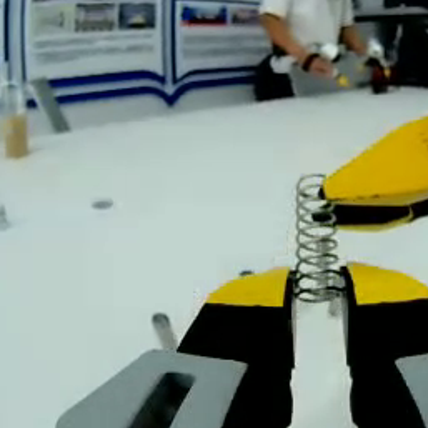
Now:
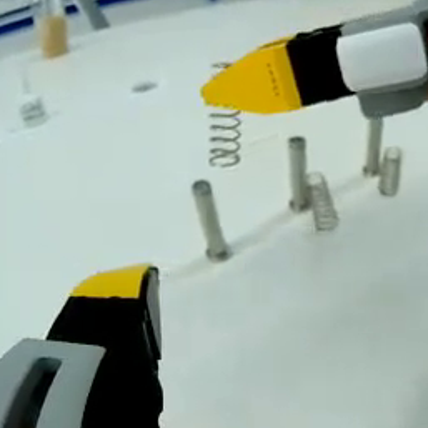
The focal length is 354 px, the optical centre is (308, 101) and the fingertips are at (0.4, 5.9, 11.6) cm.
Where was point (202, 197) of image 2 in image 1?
[162, 328]
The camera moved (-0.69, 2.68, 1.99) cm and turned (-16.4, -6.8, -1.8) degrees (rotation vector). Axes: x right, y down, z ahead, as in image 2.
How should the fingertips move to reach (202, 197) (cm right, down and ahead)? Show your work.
In image 1: (162, 328)
Lens distortion: too large to triangulate
Depth ≈ 18.5 cm
Right of the camera ≈ -5.9 cm
Down from the camera ≈ 5.3 cm
Offset = (right, down, depth) - fingertips = (-5.9, 5.3, 18.5) - (0.4, 5.9, 11.6) = (-6.3, -0.6, 6.9) cm
Would the fingertips close on that exact spot? no
